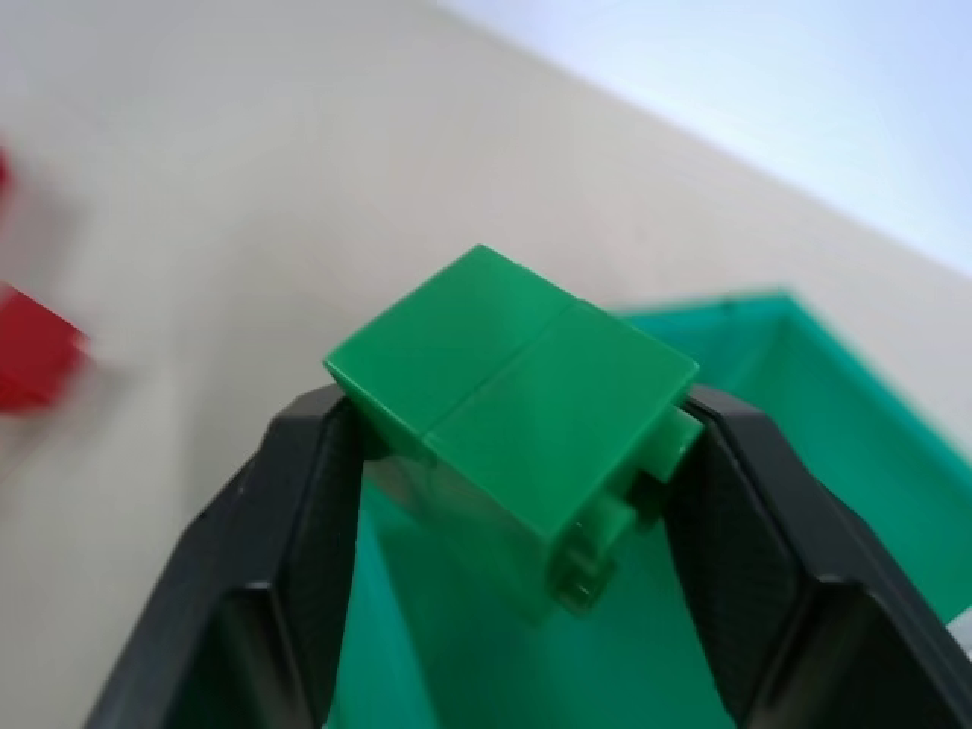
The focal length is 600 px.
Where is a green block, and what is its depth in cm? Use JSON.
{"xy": [521, 406], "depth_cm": 7.9}
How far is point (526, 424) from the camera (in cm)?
7.7
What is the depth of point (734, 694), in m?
0.068
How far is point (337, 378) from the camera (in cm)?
8.5
